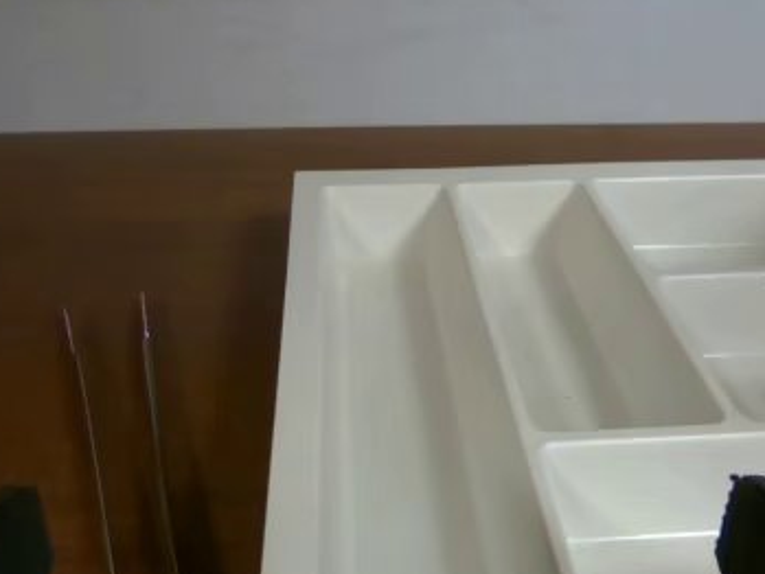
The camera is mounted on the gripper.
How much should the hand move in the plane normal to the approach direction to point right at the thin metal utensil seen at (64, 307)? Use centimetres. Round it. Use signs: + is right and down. -18, 12
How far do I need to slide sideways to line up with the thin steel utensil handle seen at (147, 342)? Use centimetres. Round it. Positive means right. -13
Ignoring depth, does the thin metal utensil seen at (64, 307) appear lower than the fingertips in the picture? no
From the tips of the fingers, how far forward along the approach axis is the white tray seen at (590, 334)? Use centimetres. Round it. 25
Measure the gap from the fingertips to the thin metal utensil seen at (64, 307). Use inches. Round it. 14
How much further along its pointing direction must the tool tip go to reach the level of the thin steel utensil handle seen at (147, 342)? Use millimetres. 248
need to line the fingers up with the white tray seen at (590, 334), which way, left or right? right
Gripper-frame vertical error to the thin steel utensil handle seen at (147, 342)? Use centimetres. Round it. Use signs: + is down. 13
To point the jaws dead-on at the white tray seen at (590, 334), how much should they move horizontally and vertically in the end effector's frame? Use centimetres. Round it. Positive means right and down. 11, 12
